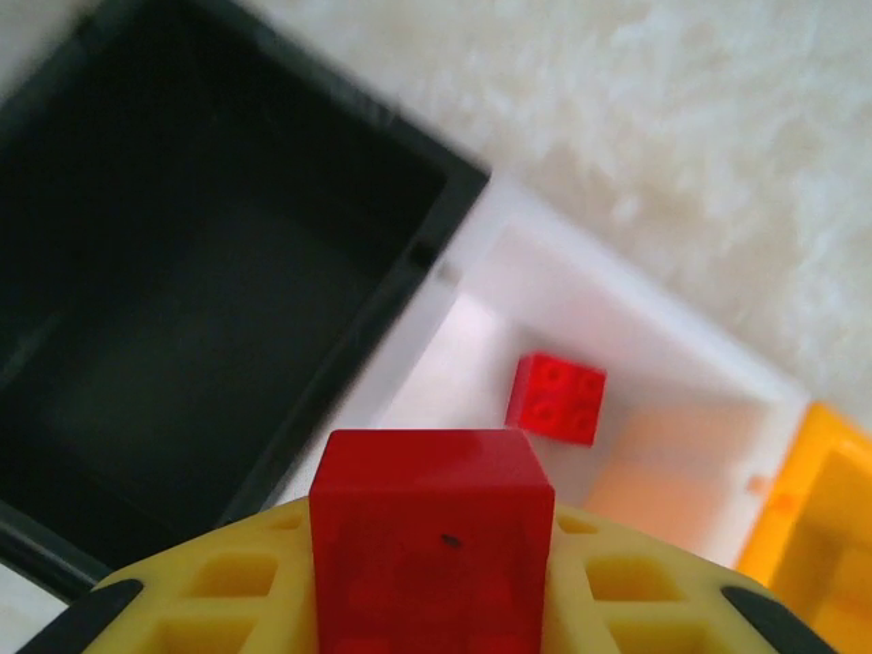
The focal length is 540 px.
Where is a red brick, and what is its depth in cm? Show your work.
Location: (431, 532)
Opposite edges: (312, 541), (549, 541)
Span in the image = 549 - 312 = 237 px
Physical span ≈ 2.9 cm
Distance = focal length * physical span / span in the image = 540 * 2.9 / 237 = 6.6 cm
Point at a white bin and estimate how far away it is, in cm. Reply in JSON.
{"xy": [545, 273], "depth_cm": 17.6}
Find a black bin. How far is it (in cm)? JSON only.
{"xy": [176, 315], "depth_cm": 21.1}
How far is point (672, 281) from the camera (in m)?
0.252
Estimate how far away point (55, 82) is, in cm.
15.7
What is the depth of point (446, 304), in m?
0.152
